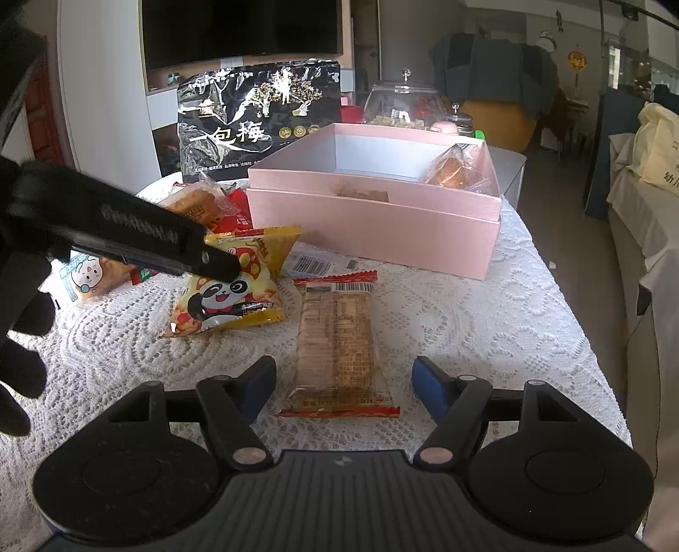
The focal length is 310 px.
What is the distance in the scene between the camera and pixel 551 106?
4.422ft

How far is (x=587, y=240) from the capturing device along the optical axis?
1.329m

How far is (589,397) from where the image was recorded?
137 mm

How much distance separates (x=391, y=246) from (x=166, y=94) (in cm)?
170.9

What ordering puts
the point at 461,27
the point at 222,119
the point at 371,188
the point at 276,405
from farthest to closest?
the point at 461,27, the point at 222,119, the point at 371,188, the point at 276,405

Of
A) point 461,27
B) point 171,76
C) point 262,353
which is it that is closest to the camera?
point 262,353

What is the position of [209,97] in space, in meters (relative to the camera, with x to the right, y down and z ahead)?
(-0.191, -0.266, 0.364)

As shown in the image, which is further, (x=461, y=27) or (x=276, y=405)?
(x=461, y=27)

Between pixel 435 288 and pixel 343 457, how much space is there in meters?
0.180

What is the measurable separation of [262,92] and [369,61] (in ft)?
8.785

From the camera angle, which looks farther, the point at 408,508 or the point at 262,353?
the point at 262,353

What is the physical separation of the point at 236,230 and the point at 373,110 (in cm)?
82.0

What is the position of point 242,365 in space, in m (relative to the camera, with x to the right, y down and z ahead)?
(-0.058, 0.045, 0.171)

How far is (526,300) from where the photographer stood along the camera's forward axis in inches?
8.15

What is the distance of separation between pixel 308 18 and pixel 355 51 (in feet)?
1.929

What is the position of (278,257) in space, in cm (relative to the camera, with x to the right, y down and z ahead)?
(-4.4, -1.9, 21.0)

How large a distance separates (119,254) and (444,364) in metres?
0.167

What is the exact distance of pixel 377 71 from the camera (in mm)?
2488

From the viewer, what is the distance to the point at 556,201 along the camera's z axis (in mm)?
1729

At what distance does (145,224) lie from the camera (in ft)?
0.321

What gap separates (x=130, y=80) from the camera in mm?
1043

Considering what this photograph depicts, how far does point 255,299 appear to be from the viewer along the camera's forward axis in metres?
0.184

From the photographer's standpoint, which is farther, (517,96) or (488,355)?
(517,96)
